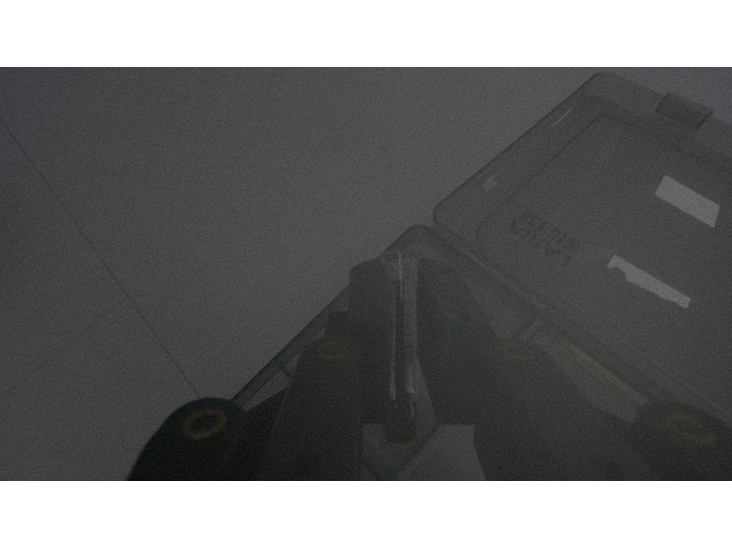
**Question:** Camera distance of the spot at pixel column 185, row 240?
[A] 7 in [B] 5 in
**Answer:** [A] 7 in

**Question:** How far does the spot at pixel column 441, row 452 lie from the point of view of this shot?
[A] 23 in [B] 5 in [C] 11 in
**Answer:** [B] 5 in

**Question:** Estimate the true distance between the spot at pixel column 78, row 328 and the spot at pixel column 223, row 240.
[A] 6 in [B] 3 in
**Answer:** [B] 3 in

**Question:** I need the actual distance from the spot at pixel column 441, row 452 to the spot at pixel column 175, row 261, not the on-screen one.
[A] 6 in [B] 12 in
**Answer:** [A] 6 in

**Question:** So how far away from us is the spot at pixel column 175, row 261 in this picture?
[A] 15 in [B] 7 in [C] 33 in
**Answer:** [B] 7 in

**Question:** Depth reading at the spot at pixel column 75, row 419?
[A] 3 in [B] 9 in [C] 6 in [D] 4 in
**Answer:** [C] 6 in

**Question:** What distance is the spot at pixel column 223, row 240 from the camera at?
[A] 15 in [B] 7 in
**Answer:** [B] 7 in

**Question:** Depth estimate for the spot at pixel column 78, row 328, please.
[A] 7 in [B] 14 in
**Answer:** [A] 7 in

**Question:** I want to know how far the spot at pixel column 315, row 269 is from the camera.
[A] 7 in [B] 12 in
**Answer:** [A] 7 in

